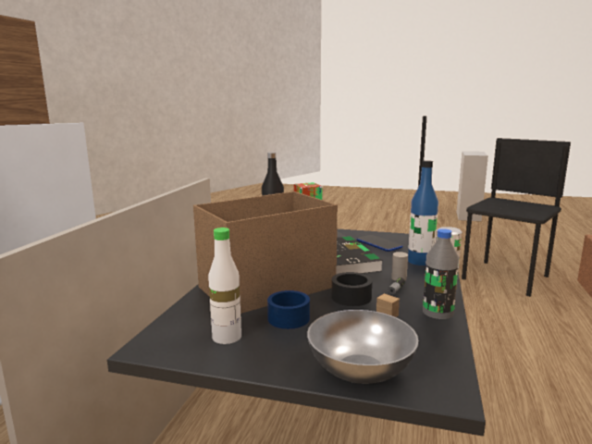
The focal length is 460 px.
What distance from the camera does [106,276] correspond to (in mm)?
1244

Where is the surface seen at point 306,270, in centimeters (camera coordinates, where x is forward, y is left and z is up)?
(112.7, -2.6, -12.0)

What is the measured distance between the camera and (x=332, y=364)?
2.453ft

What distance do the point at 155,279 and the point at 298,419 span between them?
0.714 meters

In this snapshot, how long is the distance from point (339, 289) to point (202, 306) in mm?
328

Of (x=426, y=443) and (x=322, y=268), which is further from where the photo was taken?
(x=426, y=443)

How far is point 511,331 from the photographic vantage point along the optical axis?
2232 mm

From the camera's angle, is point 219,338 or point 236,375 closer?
point 236,375

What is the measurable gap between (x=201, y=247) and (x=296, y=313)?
0.317 meters

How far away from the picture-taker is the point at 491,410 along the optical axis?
5.501 ft

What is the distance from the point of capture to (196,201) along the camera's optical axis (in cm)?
171.8

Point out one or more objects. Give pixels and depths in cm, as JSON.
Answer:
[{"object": "block", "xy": [388, 305], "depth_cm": 101.0}, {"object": "bowl", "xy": [362, 345], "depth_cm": 88.8}, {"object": "phone", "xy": [379, 242], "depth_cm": 151.9}]

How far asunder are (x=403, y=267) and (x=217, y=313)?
1.774 ft

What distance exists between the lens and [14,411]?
0.978 m

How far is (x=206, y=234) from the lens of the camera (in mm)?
1090

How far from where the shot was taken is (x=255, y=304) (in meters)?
1.067

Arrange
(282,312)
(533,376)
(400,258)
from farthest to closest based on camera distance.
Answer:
(533,376), (400,258), (282,312)

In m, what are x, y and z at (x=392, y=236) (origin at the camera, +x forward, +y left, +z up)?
(1.616, -0.342, -0.051)
